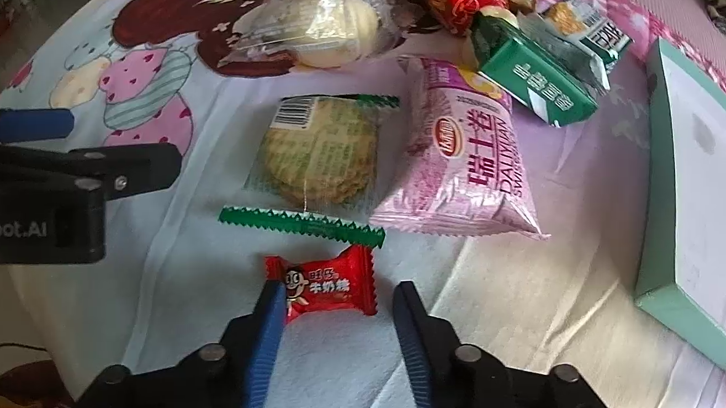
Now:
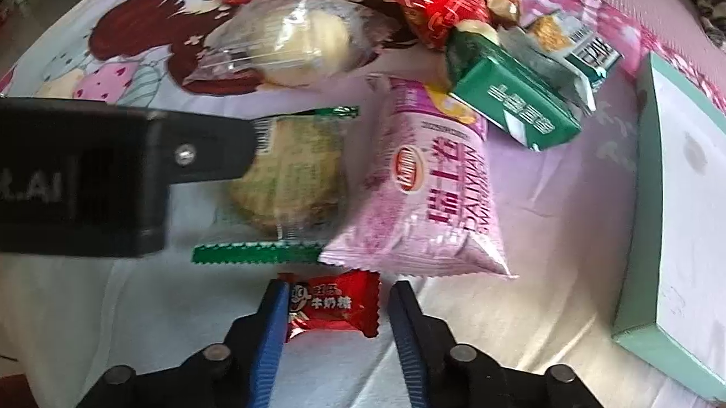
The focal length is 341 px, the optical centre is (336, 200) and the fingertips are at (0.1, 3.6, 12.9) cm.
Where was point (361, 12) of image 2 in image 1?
out of view
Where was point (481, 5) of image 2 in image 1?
out of view
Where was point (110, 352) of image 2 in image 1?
[149, 325]
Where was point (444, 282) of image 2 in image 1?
[483, 243]
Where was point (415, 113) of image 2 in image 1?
[449, 88]
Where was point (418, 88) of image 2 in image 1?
[449, 67]
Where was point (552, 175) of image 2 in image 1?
[573, 150]
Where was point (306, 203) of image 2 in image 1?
[335, 180]
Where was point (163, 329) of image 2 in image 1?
[205, 300]
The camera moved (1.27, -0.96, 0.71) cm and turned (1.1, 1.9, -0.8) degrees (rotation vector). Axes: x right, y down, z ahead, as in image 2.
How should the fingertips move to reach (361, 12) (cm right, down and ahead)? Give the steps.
In image 1: out of view, so can't triangulate
Depth ≈ 17.3 cm
Right of the camera ≈ 1.4 cm
Down from the camera ≈ -10.8 cm
From the fingertips = (right, down, depth) − fingertips = (1.4, -10.8, 17.3) − (0.1, 3.6, 12.9) = (1.3, -14.4, 4.4) cm
Between the fingers? no
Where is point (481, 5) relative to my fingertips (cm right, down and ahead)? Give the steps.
In image 1: out of view, so can't triangulate
Depth ≈ 16.9 cm
Right of the camera ≈ 8.8 cm
Down from the camera ≈ -11.9 cm
From the fingertips = (right, down, depth) − fingertips = (8.8, -11.9, 16.9) − (0.1, 3.6, 12.9) = (8.7, -15.5, 4.0) cm
Between the fingers? no
